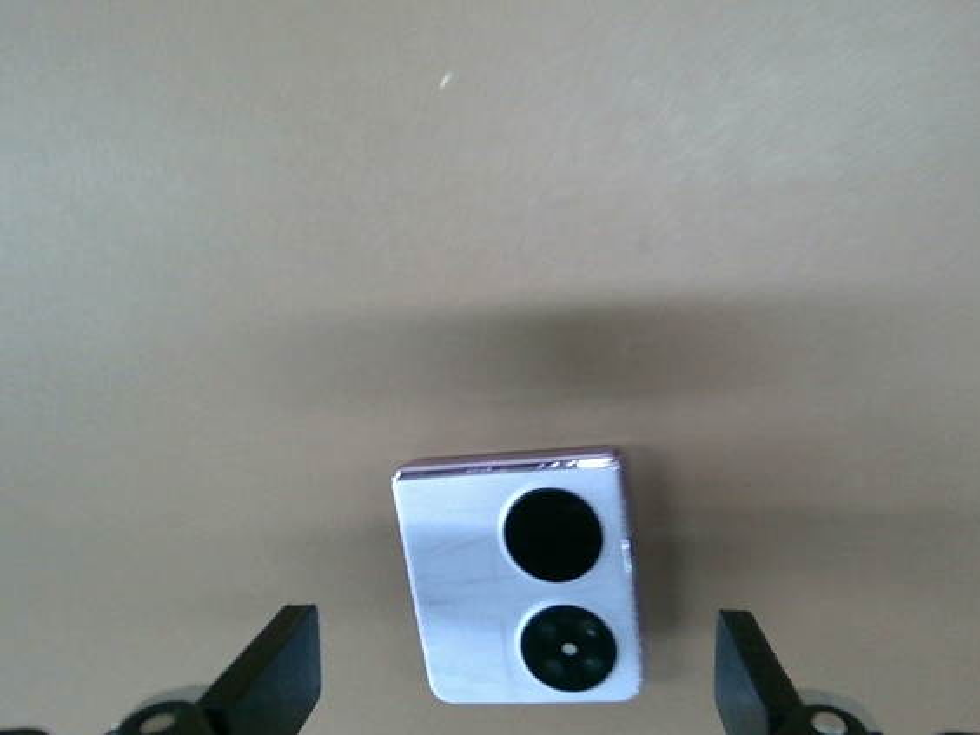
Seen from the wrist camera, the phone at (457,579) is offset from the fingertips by two centimetres to the left.
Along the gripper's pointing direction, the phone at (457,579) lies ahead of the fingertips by five centimetres.
